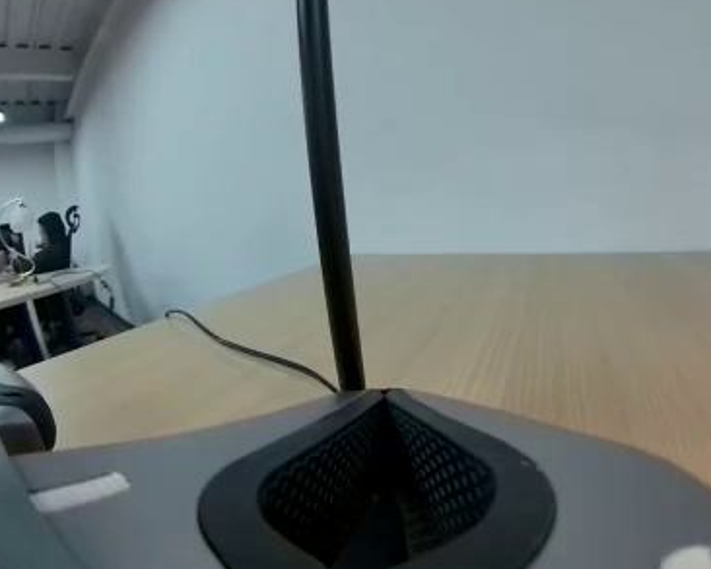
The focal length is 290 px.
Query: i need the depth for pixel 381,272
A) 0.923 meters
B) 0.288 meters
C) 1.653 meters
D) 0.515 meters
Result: D
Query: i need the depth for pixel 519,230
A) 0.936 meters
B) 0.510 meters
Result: B
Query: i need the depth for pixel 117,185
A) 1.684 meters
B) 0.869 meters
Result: A
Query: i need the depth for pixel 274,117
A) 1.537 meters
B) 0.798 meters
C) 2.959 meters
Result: B
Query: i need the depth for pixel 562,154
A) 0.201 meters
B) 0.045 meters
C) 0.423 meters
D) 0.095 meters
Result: C
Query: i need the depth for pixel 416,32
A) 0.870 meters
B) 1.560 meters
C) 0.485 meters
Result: C
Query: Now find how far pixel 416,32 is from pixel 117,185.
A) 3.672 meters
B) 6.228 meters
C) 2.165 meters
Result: C
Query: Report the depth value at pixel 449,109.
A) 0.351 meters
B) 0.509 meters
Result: B
